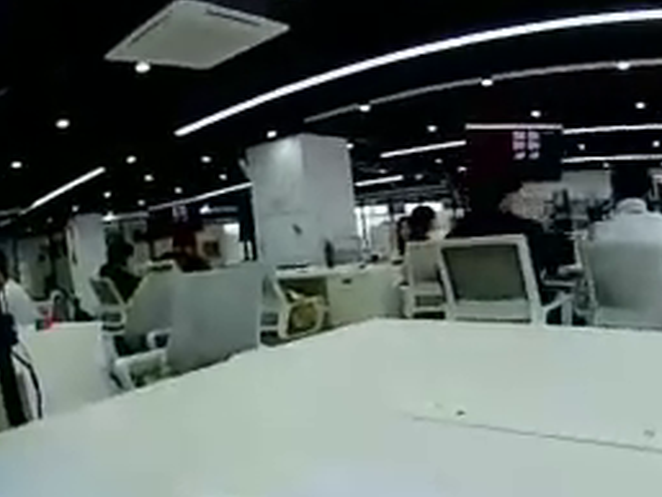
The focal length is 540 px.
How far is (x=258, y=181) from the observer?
17.909ft

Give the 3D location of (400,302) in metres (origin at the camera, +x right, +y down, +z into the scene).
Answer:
(0.504, 0.385, 3.914)

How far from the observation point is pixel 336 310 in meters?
3.867

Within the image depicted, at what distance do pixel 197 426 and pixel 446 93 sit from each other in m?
5.575

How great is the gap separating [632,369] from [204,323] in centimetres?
196.2

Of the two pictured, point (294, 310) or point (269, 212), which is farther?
point (269, 212)

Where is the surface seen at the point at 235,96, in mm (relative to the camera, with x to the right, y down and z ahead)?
(-891, -1522, 5137)

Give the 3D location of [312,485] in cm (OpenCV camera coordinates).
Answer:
(-1.3, 18.3, 39.3)

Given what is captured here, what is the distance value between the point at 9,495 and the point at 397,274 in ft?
11.987

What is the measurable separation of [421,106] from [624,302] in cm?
391.5

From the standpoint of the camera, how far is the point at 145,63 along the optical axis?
3.683m

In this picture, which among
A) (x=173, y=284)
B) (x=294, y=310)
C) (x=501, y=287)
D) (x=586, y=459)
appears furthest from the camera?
(x=294, y=310)

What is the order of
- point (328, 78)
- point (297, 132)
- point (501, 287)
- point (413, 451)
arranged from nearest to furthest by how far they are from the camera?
point (413, 451) → point (501, 287) → point (328, 78) → point (297, 132)

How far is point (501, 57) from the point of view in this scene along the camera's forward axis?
499.3 cm

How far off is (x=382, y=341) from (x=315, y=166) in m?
4.677

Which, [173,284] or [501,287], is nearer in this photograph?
[501,287]

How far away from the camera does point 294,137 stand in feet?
17.944

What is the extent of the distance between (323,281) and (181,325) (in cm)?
169.2

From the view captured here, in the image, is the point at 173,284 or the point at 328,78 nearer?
the point at 173,284

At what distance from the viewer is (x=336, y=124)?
572.1 cm

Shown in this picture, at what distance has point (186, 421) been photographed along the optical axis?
59.4 cm

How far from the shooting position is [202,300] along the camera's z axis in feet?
7.793

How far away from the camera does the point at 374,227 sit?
5.728 meters
